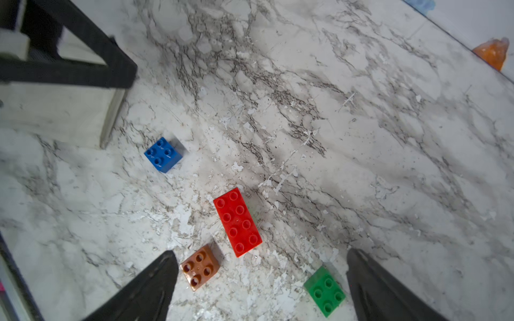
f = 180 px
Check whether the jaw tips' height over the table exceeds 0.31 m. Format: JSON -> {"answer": false}
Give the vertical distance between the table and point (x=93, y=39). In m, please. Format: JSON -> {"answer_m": 0.174}
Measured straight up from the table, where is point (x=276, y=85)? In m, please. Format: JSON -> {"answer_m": 0.000}
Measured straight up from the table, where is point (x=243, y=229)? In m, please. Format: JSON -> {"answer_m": 0.038}
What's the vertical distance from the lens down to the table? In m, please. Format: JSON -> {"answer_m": 0.246}
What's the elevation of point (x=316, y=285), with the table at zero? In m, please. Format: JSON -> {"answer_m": 0.018}
